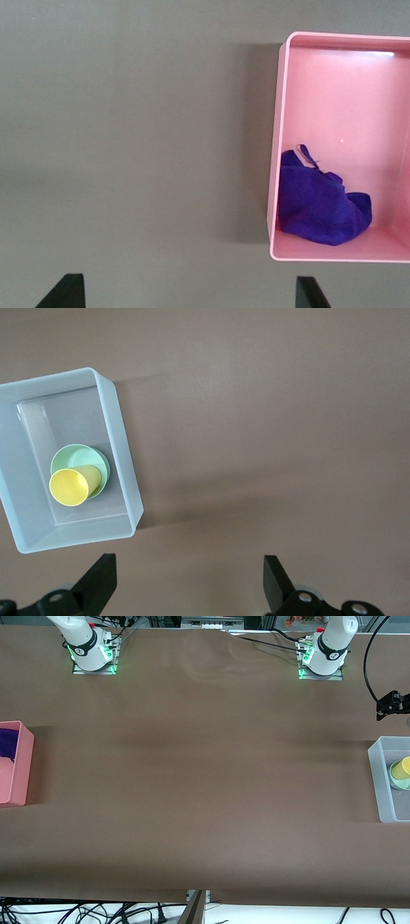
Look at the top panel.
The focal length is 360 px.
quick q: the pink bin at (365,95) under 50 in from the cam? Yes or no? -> yes
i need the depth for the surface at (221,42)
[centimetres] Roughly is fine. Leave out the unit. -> 54
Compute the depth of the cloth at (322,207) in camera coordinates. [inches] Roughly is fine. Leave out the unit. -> 22
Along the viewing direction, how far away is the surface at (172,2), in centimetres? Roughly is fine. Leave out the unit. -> 53
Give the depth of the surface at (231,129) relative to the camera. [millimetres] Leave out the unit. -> 580
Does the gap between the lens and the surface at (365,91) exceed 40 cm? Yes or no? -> yes
